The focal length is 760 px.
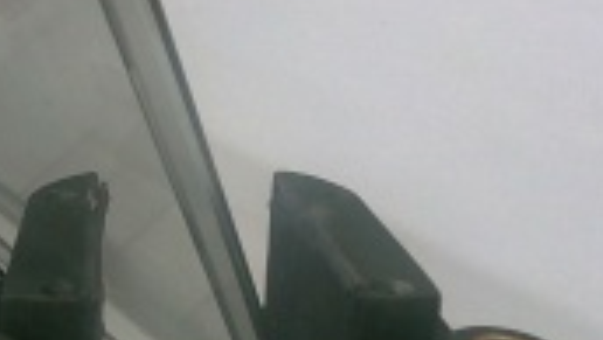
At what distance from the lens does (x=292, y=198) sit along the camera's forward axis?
95mm

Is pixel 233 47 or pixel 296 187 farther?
pixel 233 47

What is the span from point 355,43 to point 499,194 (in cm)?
11.2

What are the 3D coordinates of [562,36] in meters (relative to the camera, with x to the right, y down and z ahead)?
(0.095, -0.049, 0.322)

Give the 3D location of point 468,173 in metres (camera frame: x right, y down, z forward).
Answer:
(0.051, 0.002, 0.261)

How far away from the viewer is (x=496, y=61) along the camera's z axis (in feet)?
1.030

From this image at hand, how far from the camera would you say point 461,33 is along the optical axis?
33.4 cm

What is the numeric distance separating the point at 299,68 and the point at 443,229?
0.114 meters

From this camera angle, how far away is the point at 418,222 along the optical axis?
0.800 feet

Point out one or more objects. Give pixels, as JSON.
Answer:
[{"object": "lid", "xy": [127, 103]}]

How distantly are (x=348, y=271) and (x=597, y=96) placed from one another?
0.231 m

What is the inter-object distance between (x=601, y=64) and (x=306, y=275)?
0.244m

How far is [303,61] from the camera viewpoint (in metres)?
0.331

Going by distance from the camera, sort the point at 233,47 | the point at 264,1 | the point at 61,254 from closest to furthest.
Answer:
the point at 61,254, the point at 233,47, the point at 264,1

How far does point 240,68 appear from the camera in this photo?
0.334 meters

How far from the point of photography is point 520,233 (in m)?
0.237

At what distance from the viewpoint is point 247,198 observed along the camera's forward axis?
10.33 inches
